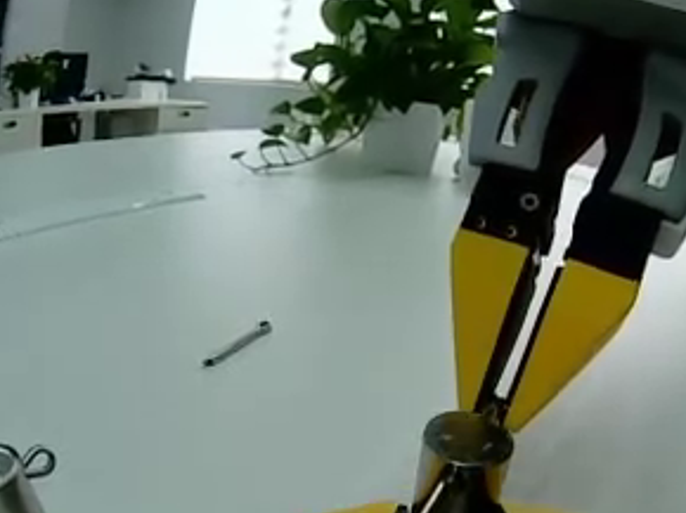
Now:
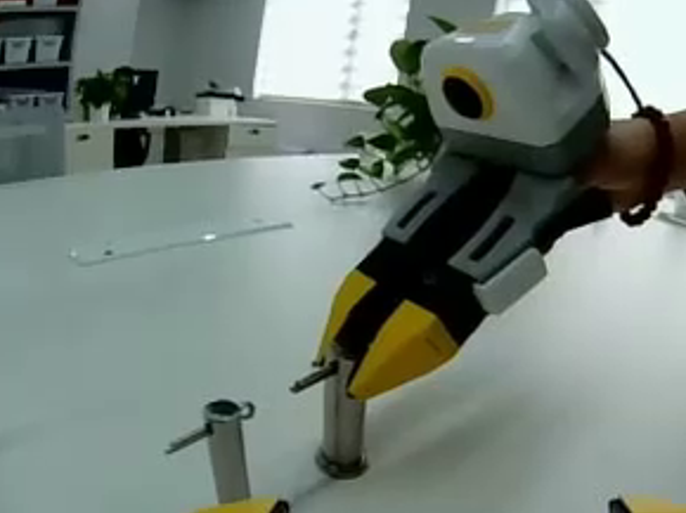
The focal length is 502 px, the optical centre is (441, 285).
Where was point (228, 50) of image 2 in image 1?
[160, 32]
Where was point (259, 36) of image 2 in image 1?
[191, 16]
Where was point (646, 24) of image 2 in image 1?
out of view
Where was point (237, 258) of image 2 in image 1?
[139, 233]
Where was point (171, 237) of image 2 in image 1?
[69, 213]
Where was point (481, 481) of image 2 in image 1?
out of view
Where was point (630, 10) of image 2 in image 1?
out of view
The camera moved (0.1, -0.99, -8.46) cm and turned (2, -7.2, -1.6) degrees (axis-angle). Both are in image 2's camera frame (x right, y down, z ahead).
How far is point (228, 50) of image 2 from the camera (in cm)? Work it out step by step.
Same point in image 1: (160, 32)
Lens distortion: too large to triangulate
Depth by eye ≈ 407.4 cm
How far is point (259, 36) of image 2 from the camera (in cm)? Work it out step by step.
Same point in image 1: (191, 16)
Lens distortion: too large to triangulate
Depth by eye ≈ 380.9 cm
